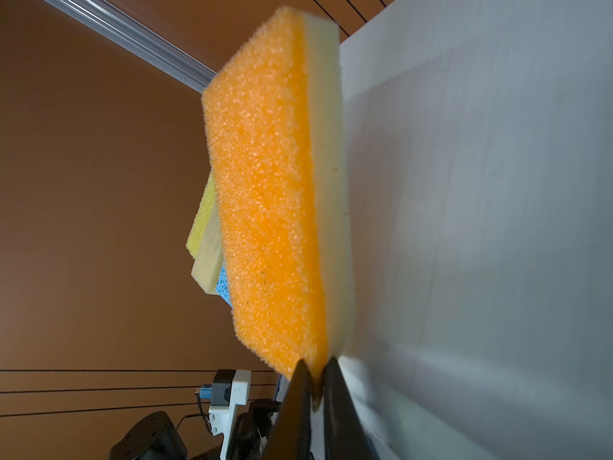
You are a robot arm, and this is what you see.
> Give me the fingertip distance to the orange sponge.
88 mm
